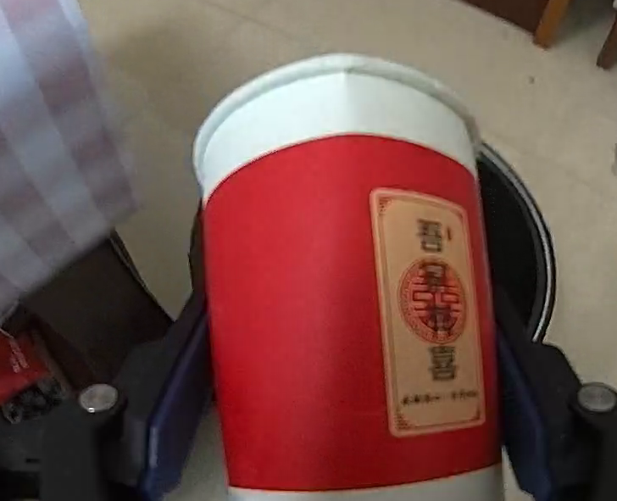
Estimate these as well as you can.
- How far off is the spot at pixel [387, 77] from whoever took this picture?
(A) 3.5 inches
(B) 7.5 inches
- A
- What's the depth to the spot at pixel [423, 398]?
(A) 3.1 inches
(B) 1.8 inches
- A
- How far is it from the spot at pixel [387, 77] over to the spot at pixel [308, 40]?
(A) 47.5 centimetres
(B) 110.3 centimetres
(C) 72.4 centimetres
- C
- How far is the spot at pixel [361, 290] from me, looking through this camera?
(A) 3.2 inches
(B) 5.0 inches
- A
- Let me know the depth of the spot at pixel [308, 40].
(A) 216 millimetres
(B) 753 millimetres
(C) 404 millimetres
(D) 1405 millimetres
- B
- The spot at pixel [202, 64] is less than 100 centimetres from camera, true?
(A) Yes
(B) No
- A
